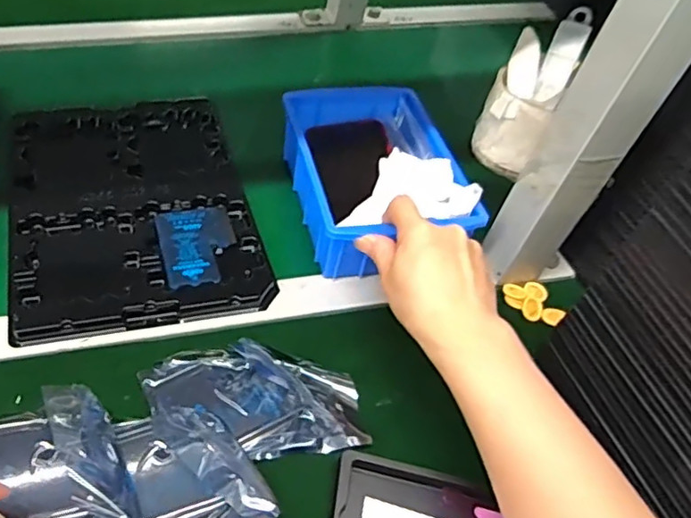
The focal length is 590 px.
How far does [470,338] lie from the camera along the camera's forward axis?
1.270ft

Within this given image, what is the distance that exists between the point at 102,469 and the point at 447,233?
0.276 m

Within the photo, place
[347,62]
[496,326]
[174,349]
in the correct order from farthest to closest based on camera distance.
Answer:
1. [347,62]
2. [174,349]
3. [496,326]

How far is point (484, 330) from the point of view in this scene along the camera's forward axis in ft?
1.277

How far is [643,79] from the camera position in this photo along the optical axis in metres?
0.421

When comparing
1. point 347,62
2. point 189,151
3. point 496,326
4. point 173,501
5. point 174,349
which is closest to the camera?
point 173,501

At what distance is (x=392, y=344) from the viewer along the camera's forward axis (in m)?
0.477

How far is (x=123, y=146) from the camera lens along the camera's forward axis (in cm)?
57.7

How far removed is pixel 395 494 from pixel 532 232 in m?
0.239

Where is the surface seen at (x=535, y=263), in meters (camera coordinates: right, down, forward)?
(0.157, 0.007, 0.551)

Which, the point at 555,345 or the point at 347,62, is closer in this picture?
the point at 555,345

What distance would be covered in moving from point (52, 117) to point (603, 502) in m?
0.578

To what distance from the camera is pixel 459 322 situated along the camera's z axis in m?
0.393

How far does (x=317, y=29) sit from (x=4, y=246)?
52.3cm

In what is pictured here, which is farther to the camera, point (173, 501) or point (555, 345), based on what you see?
point (555, 345)

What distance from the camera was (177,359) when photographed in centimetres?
42.6

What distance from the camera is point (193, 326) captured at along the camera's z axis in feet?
1.483

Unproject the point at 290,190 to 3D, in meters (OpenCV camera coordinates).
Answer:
(-0.059, -0.066, 0.599)

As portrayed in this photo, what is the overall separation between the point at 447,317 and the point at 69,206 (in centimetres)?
34.3

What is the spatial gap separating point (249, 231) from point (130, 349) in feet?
0.527

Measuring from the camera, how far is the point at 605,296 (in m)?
0.430

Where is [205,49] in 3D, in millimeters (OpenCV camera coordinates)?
(-182, -263, 754)

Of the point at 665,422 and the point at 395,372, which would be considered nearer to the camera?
the point at 665,422
